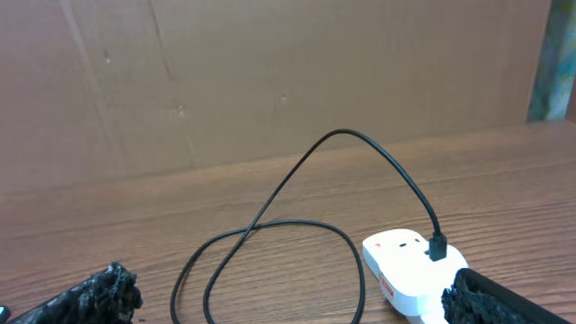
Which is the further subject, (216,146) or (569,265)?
(216,146)

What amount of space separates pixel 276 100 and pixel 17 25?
441 millimetres

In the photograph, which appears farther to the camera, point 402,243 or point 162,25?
point 162,25

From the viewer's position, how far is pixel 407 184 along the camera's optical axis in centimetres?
48.4

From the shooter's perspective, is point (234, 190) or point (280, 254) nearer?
point (280, 254)

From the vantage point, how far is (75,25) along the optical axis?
54.2 centimetres

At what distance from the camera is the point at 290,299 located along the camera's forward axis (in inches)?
12.65

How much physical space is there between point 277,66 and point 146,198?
1.060ft

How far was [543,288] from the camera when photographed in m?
0.290

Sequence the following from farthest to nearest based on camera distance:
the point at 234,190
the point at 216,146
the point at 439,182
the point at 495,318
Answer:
the point at 216,146 > the point at 234,190 > the point at 439,182 > the point at 495,318

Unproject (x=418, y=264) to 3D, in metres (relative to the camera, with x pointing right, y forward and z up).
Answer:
(0.108, 0.265, -0.085)

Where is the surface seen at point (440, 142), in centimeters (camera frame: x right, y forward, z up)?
(29.0, 60.4, 3.8)

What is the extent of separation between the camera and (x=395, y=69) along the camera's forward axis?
584 mm

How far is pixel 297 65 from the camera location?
0.576 metres

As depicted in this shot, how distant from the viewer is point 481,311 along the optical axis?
0.256 ft

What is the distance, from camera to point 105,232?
1.568ft

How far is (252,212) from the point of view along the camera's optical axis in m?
0.473

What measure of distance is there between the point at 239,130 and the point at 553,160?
0.528 meters

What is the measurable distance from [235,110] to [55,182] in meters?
0.395

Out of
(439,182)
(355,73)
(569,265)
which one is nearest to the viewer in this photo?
(569,265)

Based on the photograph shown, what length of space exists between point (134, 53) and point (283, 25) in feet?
0.857

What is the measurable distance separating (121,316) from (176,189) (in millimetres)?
509

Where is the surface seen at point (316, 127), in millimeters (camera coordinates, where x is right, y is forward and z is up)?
(55, 623, 67)
